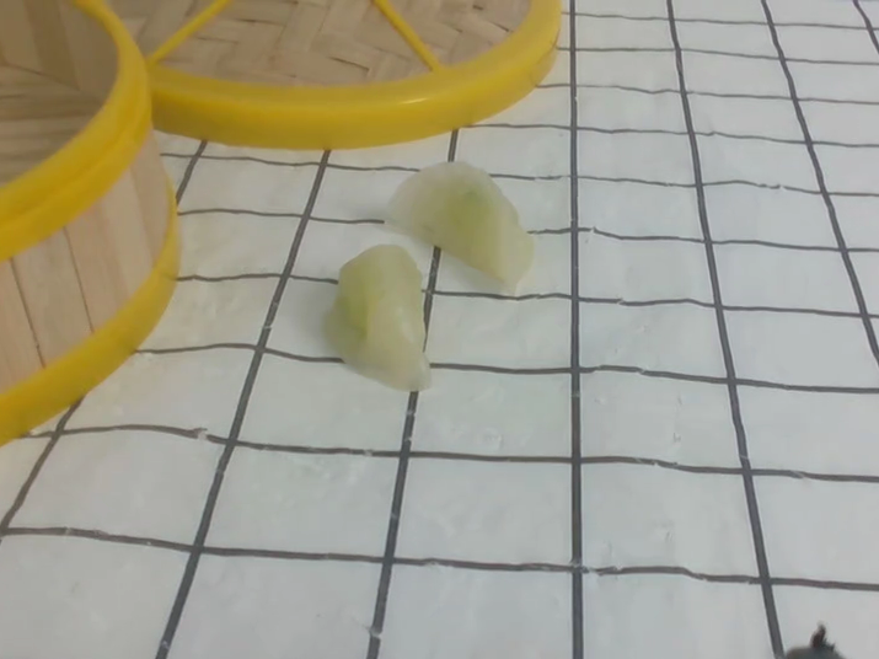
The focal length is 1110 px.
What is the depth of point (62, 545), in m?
0.281
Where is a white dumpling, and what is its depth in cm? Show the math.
Pixel: (450, 210)
Edge pixels: (405, 180), (532, 251)
Size in pixels = sqrt((532 - 405)^2 + (251 - 180)^2) = 145 px
Physical size ≈ 5.0 cm
Distance = focal length * physical size / size in pixels = 1110 * 5.0 / 145 = 38.3 cm
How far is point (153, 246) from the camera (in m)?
0.348
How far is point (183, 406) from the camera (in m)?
0.322
